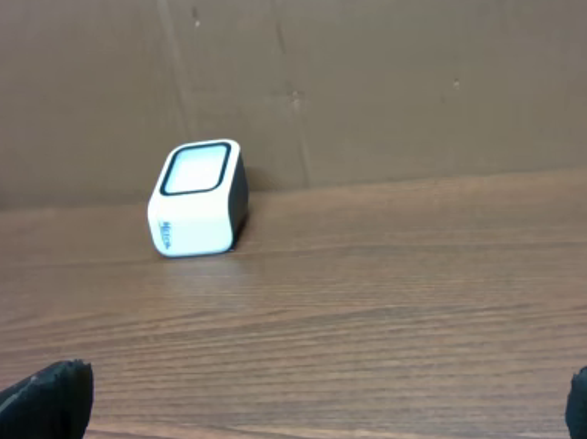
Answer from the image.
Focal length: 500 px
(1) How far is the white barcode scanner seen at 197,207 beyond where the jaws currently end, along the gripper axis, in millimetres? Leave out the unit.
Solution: 389
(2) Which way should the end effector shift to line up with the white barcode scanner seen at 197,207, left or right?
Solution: left
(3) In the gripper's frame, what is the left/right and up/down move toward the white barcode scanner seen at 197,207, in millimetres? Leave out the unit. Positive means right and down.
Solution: (-139, 141)
